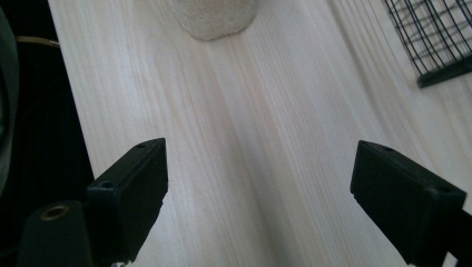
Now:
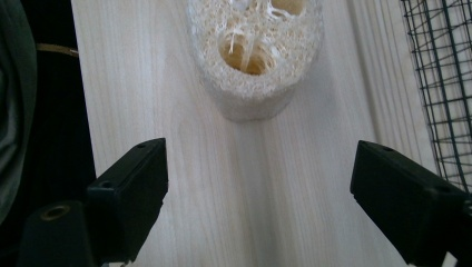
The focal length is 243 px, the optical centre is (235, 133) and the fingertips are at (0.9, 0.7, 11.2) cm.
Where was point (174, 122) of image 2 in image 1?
[149, 52]
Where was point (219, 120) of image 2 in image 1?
[192, 44]
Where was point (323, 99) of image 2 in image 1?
[287, 9]
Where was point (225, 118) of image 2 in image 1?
[197, 40]
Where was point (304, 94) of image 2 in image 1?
[268, 6]
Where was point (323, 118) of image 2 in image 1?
[290, 26]
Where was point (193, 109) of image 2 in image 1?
[165, 38]
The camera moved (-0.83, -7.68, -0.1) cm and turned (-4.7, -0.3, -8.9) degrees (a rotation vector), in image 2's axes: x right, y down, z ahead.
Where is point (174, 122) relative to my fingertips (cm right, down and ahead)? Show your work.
Same point in image 1: (149, 52)
Lens distortion: small
Without the rotation = (149, 52) rotated by (4.7, 0.3, 8.9) degrees = (163, 17)
Parallax in y = 17 − 122 = -105 px
Pixels from centre = 17 − 133 = -116 px
Depth = (focal length × move down − pixels from centre × move ahead) ÷ parallax = (243 × (-7.68) − (-116) × (-0.1)) ÷ (-105) = (-1866.24 − 11.6) ÷ (-105) = -1877.84 ÷ (-105) = 17.9 cm
Right of the camera = (x − centre x) × depth ÷ focal length = (174 − 235) × 17.9 ÷ 243 = -4.5 cm
Down from the camera = (y − centre y) × depth ÷ focal length = (122 − 133) × 17.9 ÷ 243 = -0.8 cm
From the fingertips = (right, down, depth) − fingertips = (-4.5, -0.8, 17.9) − (0.9, 0.7, 11.2) = (-5.4, -1.5, 6.7) cm
Would closing now pinch that exact spot? no
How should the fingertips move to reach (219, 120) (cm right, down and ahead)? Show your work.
Same point in image 1: (192, 44)
Lens distortion: small
Without the rotation = (192, 44) rotated by (4.7, 0.3, 8.9) degrees = (208, 15)
Parallax in y = 15 − 120 = -105 px
Pixels from centre = 15 − 133 = -118 px
Depth = (focal length × move down − pixels from centre × move ahead) ÷ parallax = (243 × (-7.68) − (-118) × (-0.1)) ÷ (-105) = (-1866.24 − 11.8) ÷ (-105) = -1878.04 ÷ (-105) = 17.9 cm
Right of the camera = (x − centre x) × depth ÷ focal length = (219 − 235) × 17.9 ÷ 243 = -1.2 cm
Down from the camera = (y − centre y) × depth ÷ focal length = (120 − 133) × 17.9 ÷ 243 = -1.0 cm
From the fingertips = (right, down, depth) − fingertips = (-1.2, -1.0, 17.9) − (0.9, 0.7, 11.2) = (-2.1, -1.7, 6.7) cm
Would closing now pinch that exact spot? no
